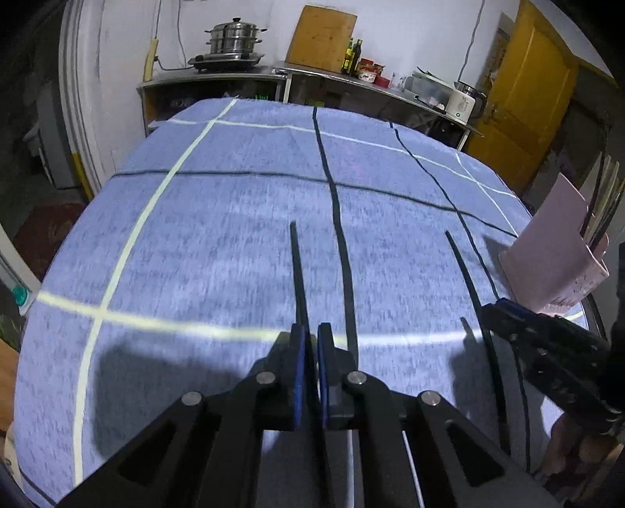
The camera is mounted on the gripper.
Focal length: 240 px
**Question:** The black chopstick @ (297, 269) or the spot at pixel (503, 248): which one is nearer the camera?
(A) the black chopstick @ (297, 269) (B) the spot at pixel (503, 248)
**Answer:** (A)

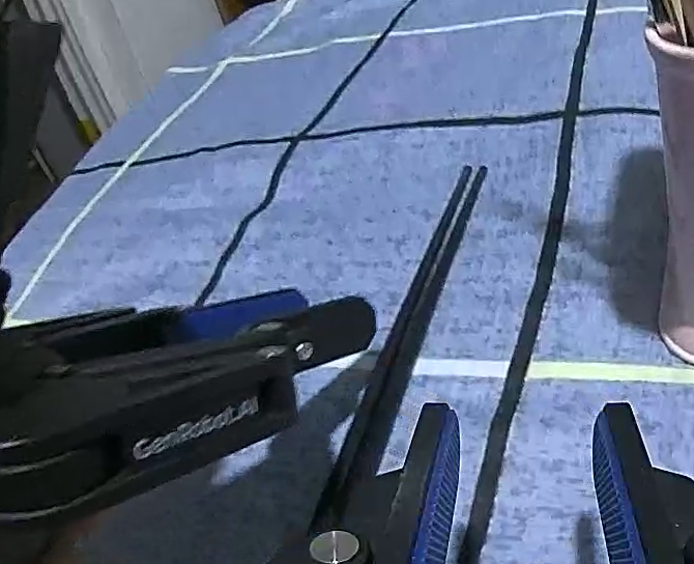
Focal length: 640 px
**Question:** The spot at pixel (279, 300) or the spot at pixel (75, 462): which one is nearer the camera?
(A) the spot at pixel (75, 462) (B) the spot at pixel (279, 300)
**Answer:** (A)

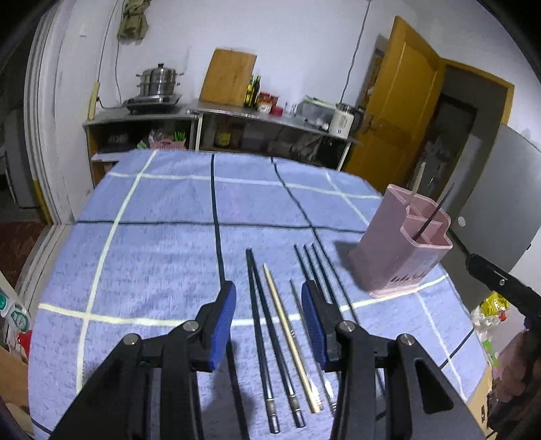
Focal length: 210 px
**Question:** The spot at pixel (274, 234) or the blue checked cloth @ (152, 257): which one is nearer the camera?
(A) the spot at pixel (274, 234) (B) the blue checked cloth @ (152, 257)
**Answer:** (B)

